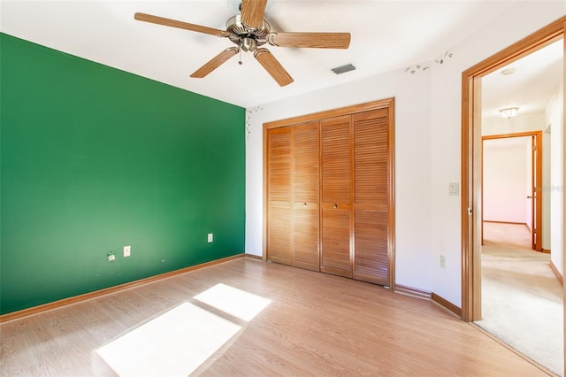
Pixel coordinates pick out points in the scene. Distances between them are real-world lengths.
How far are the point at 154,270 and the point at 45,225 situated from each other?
116cm

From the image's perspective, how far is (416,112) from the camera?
8.89 ft

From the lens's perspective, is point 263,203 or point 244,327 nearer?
point 244,327

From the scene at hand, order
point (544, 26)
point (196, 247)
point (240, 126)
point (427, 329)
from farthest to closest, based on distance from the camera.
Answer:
point (240, 126)
point (196, 247)
point (427, 329)
point (544, 26)

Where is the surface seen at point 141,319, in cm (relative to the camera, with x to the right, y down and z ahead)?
(-119, 111, 218)

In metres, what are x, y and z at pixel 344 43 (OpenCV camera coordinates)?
(0.42, -1.00, 1.79)

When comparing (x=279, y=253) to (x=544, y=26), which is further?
(x=279, y=253)

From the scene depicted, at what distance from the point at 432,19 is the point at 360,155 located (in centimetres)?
144

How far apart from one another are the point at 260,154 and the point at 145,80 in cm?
179

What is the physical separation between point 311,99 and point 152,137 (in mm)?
2083

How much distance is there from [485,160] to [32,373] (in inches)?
405

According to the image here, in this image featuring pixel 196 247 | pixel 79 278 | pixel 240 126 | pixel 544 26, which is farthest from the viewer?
pixel 240 126

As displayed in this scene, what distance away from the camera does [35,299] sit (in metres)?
2.29

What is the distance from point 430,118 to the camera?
8.57 ft

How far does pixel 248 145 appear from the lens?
424 centimetres

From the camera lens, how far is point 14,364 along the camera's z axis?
1.65 metres

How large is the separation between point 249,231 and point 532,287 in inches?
142

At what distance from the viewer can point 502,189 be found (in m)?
7.72

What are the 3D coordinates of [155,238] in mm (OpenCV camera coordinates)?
(-1528, 597, 3100)

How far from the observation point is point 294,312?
7.63 ft

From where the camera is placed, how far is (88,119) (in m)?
2.61

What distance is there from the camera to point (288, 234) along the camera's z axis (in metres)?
3.80

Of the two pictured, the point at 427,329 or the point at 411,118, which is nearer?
the point at 427,329
